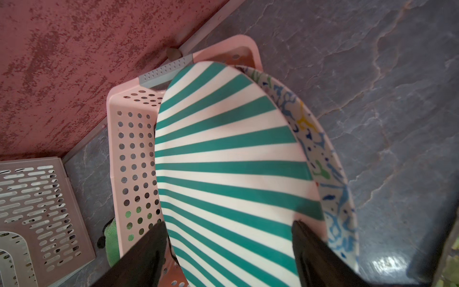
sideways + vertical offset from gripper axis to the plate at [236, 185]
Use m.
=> 0.007 m to the right and 0.001 m up to line up with the plate at [236, 185].
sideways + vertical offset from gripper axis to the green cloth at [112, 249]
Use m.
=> 0.204 m to the left and 0.201 m down to line up with the green cloth at [112, 249].
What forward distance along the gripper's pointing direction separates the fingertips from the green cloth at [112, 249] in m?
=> 0.110 m along the approach axis.
